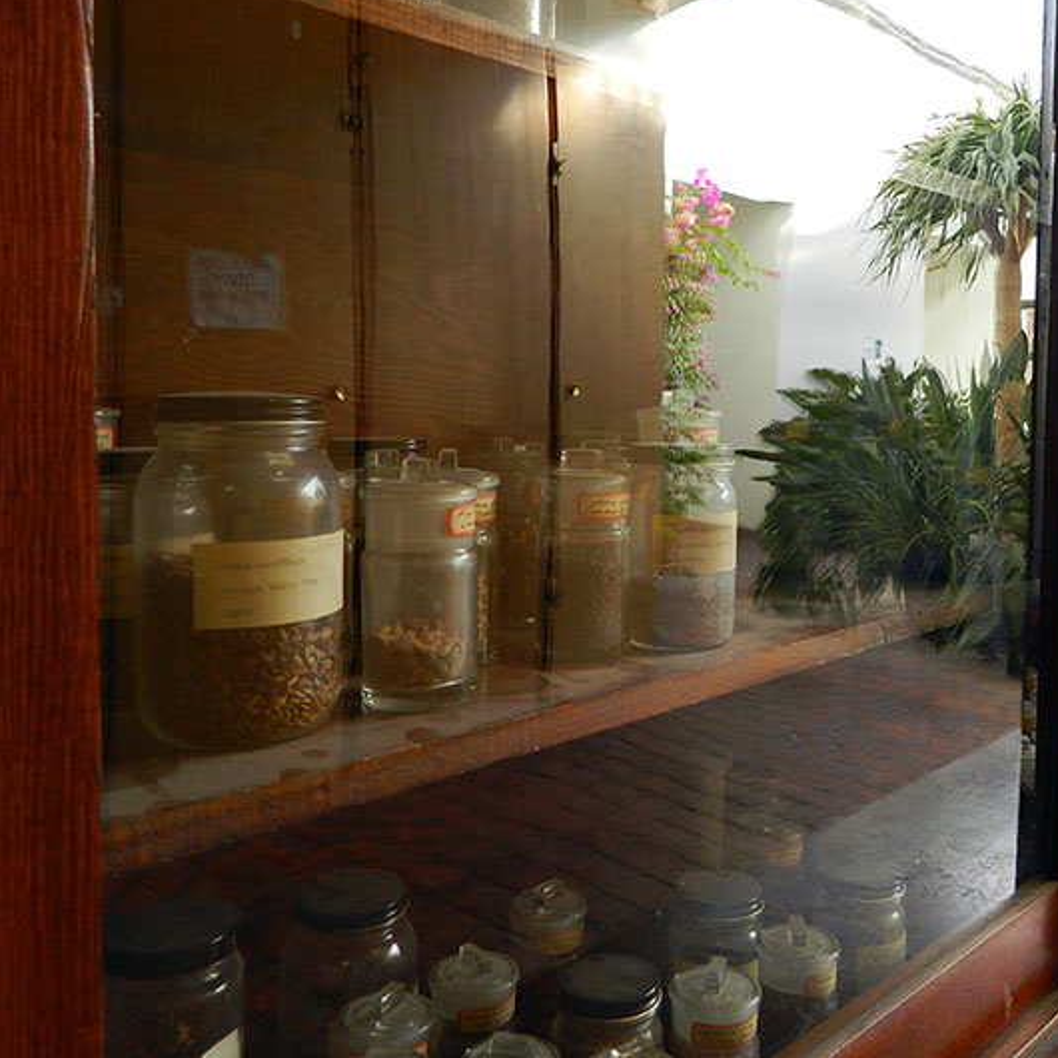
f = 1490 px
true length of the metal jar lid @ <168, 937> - 3.0 inches.
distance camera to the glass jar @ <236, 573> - 34.4 inches.
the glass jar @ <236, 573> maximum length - 8.2 inches.
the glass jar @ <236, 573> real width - 4.7 inches.
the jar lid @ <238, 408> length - 4.0 inches.
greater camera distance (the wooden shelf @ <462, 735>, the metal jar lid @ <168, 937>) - The wooden shelf.
